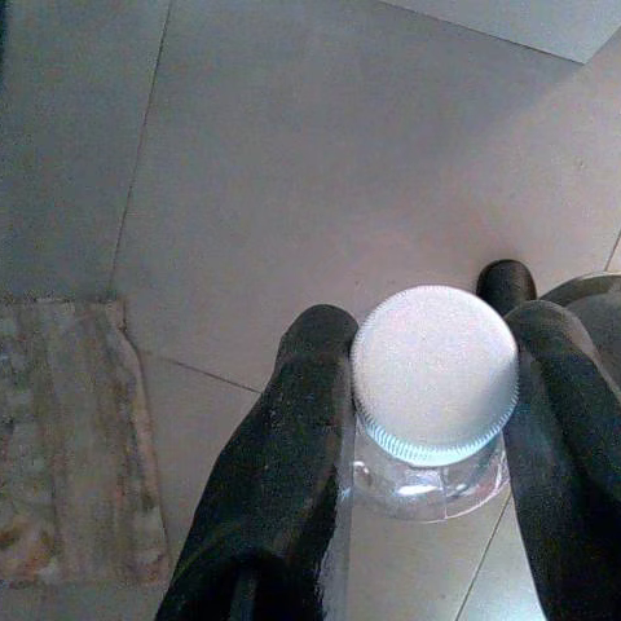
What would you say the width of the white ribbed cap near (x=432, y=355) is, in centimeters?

2.6 centimeters

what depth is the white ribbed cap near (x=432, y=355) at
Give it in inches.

3.3 inches

